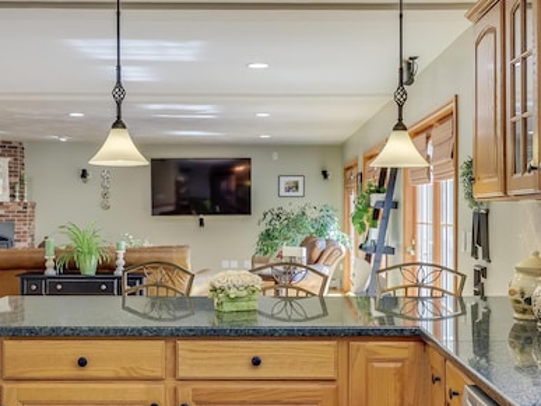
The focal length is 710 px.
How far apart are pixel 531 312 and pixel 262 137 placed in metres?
7.92

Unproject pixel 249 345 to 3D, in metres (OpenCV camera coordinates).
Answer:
(-0.07, 0.48, 2.39)

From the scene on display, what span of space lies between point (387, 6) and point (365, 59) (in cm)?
137

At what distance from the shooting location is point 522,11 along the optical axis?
92.3 inches

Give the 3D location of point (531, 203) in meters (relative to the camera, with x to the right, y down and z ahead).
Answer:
(1.14, 0.00, 3.14)

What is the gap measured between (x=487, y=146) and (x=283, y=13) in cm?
152

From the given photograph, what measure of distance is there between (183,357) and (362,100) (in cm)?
452

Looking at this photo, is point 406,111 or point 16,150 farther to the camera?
point 16,150

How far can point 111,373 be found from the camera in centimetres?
238

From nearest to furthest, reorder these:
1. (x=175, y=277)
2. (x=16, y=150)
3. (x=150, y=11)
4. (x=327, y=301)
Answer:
(x=327, y=301) < (x=150, y=11) < (x=175, y=277) < (x=16, y=150)

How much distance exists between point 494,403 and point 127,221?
393 inches

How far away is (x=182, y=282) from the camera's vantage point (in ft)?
19.5

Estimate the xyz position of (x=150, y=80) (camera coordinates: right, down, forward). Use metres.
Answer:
(-0.95, -0.97, 5.67)

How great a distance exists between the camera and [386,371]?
2.39 meters

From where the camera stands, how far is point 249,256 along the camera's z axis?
446 inches

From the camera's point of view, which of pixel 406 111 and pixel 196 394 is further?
pixel 406 111

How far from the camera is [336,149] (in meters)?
11.3

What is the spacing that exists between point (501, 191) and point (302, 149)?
884cm

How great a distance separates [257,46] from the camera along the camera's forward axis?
4.58 metres

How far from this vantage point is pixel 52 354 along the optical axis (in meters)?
2.39

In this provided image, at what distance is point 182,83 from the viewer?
19.0ft

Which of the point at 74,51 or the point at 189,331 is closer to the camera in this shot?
the point at 189,331

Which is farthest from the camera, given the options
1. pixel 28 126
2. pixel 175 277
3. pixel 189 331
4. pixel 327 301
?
pixel 28 126
